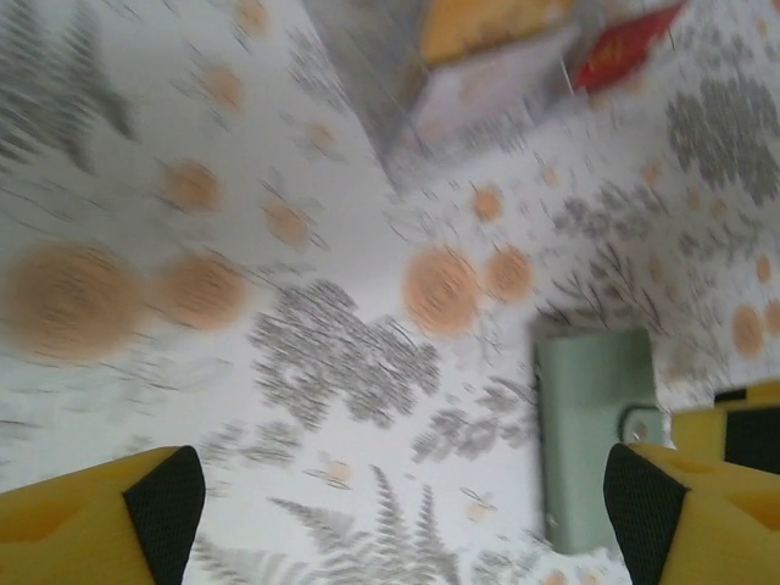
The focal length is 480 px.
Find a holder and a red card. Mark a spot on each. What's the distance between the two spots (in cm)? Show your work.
Holder: pixel (595, 427), depth ≈ 23.4 cm
Red card: pixel (622, 43), depth ≈ 24.9 cm
Offset in the image plane ≈ 20.0 cm
Depth offset = 24.9 − 23.4 = 1.5 cm
Total distance = √(offset in the image plane² + depth offset²) = √(20.0² + 1.5²) = 20.1 cm
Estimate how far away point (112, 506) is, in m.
0.07
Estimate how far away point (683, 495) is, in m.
0.07
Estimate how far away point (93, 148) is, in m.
0.16
